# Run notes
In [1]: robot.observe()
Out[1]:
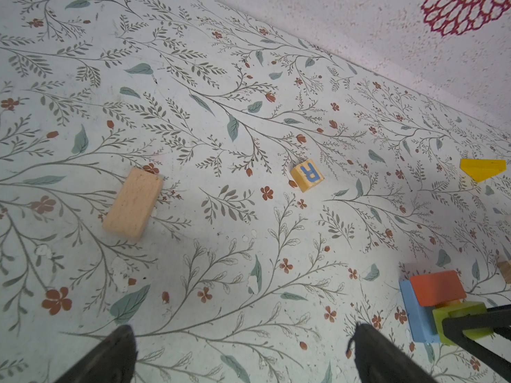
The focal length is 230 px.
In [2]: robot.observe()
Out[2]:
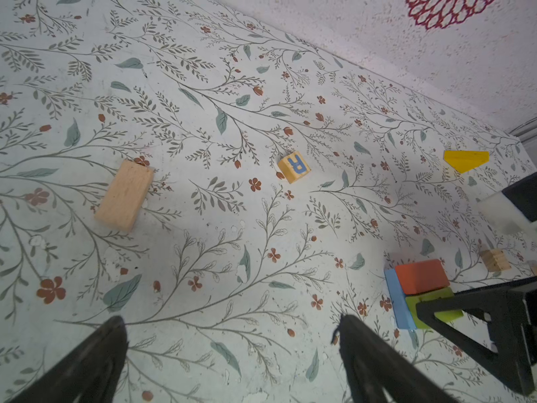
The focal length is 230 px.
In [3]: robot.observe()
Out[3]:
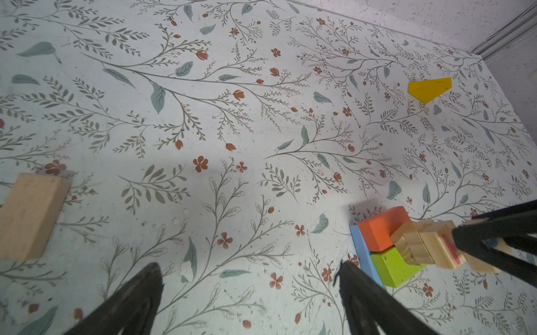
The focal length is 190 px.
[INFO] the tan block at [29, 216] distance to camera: 14.3 centimeters.
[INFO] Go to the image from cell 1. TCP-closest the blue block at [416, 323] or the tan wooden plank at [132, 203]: The tan wooden plank.
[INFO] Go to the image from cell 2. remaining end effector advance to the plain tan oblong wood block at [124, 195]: 12.4 centimeters.
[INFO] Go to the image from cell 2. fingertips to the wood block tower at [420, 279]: 26.4 centimeters.
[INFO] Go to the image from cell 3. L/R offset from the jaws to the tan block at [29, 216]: Left 16.9 centimeters.
